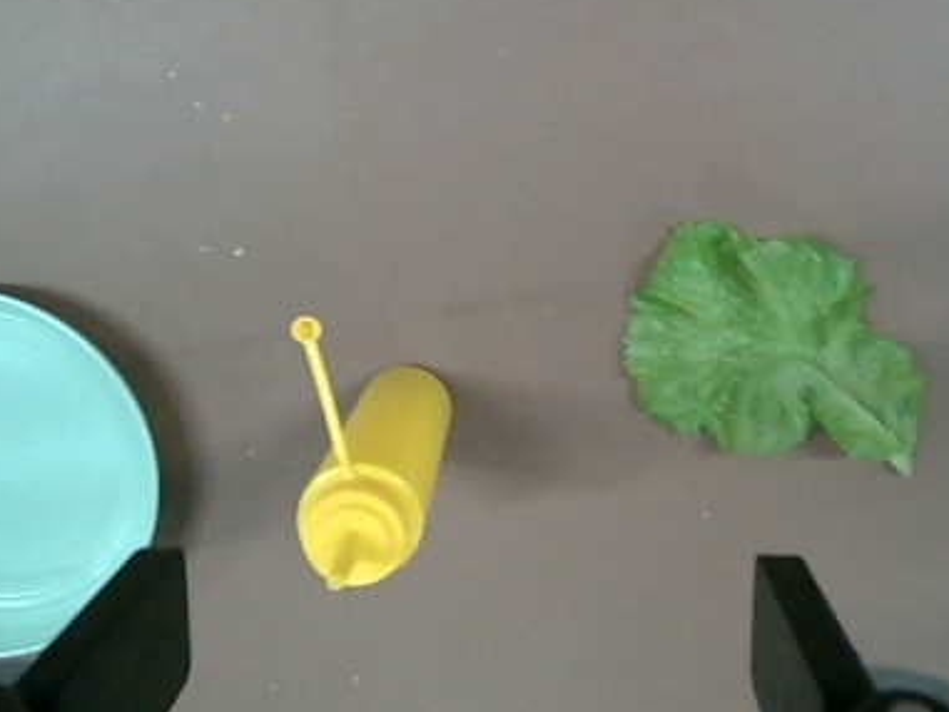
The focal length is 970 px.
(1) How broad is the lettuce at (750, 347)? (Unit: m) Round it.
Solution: Best guess: 0.15 m.
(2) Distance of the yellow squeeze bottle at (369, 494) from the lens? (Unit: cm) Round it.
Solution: Roughly 35 cm.
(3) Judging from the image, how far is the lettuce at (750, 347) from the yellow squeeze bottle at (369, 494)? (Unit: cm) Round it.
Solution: Best guess: 21 cm.
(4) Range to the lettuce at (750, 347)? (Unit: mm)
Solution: Maybe 480 mm.
